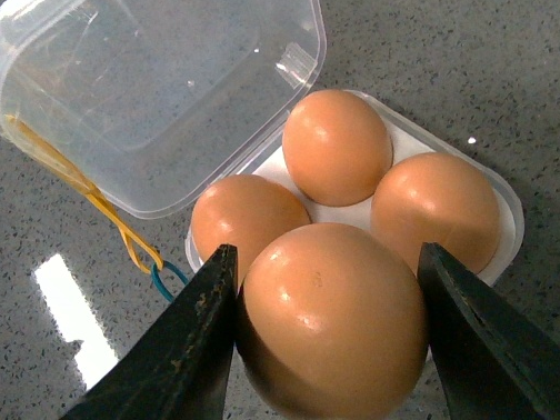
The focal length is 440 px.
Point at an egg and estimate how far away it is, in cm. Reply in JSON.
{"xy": [332, 342], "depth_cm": 7.8}
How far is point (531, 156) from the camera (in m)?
0.192
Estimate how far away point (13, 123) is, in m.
0.113
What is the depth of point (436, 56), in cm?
23.8
